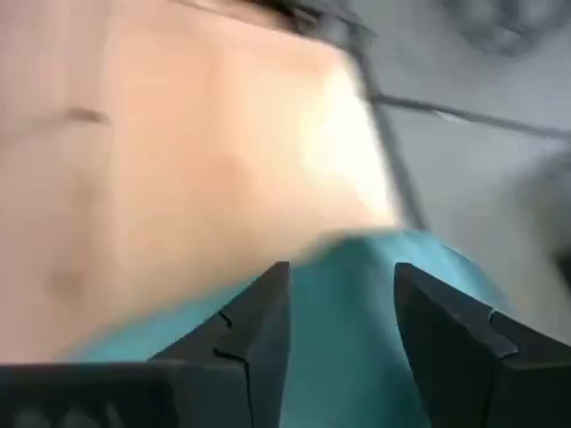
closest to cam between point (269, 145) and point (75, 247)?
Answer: point (269, 145)
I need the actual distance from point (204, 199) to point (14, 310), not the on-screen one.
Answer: 17.5 cm
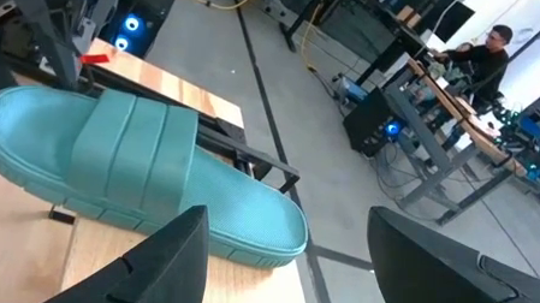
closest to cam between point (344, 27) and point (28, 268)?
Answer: point (28, 268)
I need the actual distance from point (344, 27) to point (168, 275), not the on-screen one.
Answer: 495.3 cm
